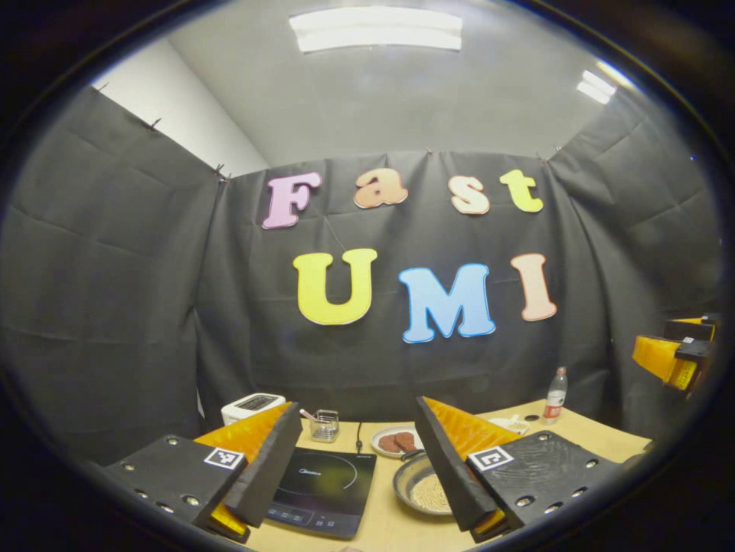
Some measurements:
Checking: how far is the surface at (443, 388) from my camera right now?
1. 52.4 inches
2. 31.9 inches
2. 31.9 inches
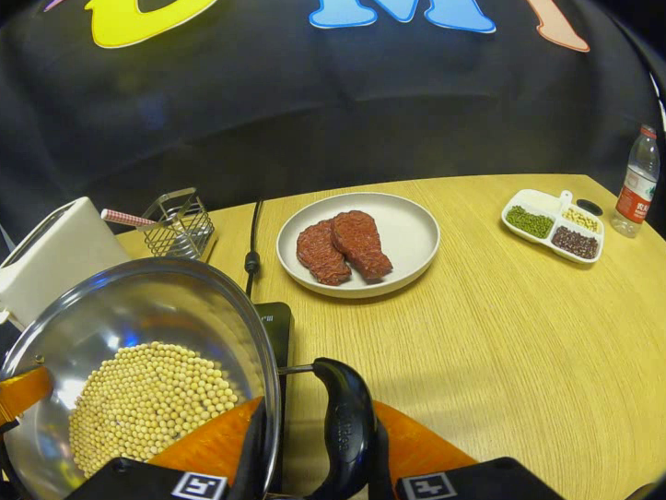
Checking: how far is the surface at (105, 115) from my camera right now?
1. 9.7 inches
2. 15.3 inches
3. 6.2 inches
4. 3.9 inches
2. 15.3 inches
